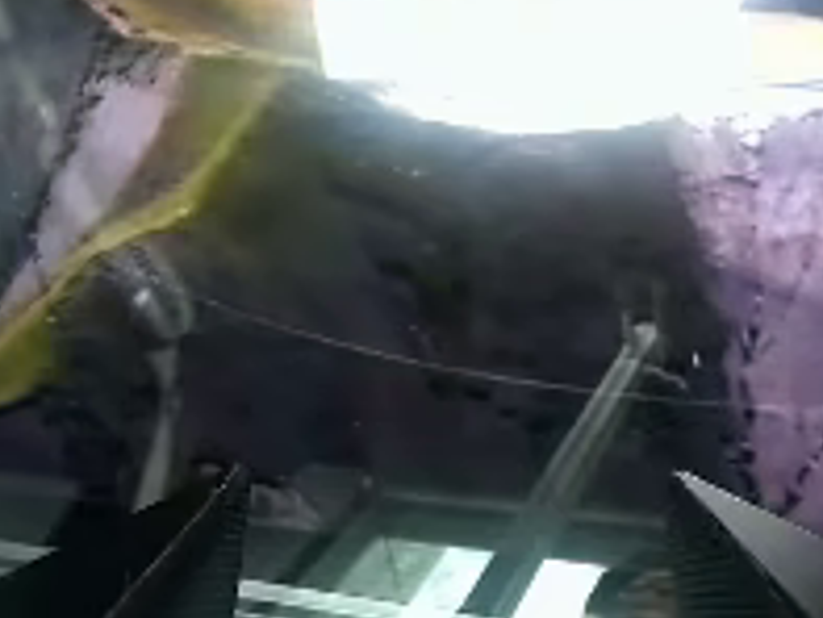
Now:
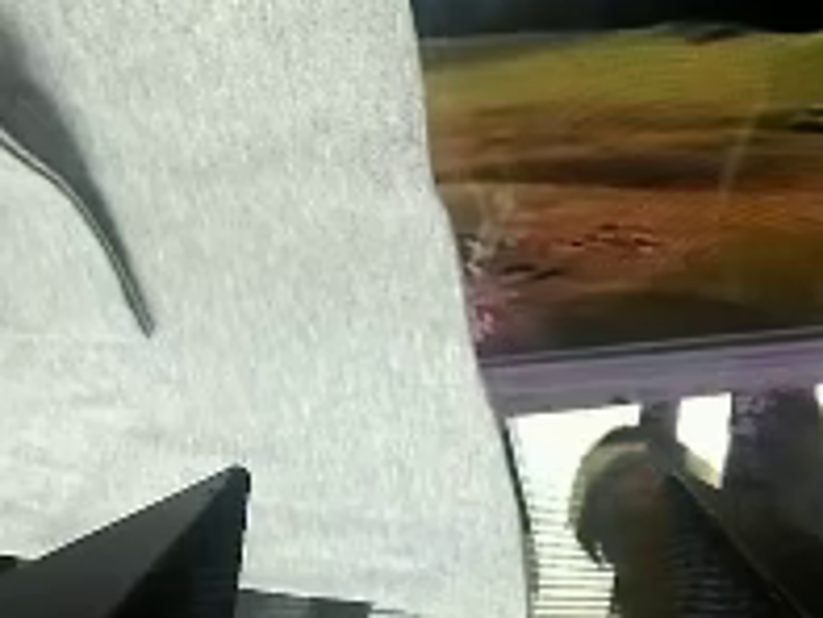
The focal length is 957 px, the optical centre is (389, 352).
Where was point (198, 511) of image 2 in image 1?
on the gripper
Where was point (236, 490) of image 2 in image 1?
on the gripper
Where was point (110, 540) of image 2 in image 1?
on the gripper
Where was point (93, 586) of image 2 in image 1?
on the gripper
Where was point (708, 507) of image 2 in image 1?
on the gripper
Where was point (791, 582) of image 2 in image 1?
on the gripper
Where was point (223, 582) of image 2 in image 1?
on the gripper
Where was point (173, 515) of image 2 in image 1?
on the gripper
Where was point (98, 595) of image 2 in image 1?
on the gripper
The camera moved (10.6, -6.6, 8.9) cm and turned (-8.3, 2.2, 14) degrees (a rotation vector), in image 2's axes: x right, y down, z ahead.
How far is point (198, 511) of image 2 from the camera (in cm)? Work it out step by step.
Same point in image 1: it moves with the camera, so can't triangulate
Estimated depth: about 14.7 cm
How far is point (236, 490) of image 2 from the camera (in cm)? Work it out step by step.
Same point in image 1: it moves with the camera, so can't triangulate
Estimated depth: about 16.3 cm
